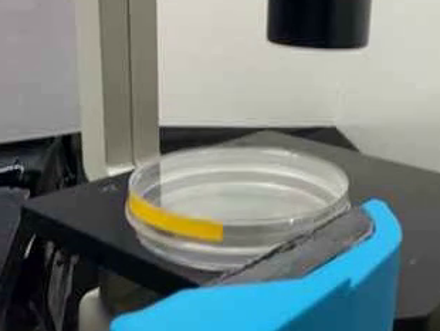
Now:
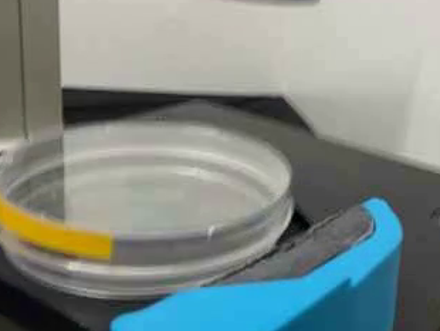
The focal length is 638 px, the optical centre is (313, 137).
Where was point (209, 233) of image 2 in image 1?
[290, 223]
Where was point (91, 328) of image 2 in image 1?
hidden
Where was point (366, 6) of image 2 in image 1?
[410, 38]
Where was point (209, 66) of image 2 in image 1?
[264, 98]
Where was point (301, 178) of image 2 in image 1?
[357, 188]
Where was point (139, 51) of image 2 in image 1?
[200, 87]
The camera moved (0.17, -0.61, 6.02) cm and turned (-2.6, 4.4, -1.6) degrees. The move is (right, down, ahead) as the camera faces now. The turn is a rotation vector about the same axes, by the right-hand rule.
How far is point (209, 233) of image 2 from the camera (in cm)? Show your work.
Match in image 1: (290, 223)
Lens distortion: small
Corrected for the turn = (290, 223) rotated by (2.6, -4.4, 1.6) degrees = (239, 193)
Disparity in y = 193 - 233 = -40 px
Pixels from centre = 193 - 137 = 56 px
Depth = (focal length * move down - pixels from centre * move ahead) / disparity = (638 * (-0.61) - 56 * 6.02) / (-40) = (-389.18 - 337.12) / (-40) = -726.3 / (-40) = 18.2 cm
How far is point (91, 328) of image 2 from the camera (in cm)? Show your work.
Match in image 1: hidden, so can't triangulate
Depth ≈ 16.1 cm
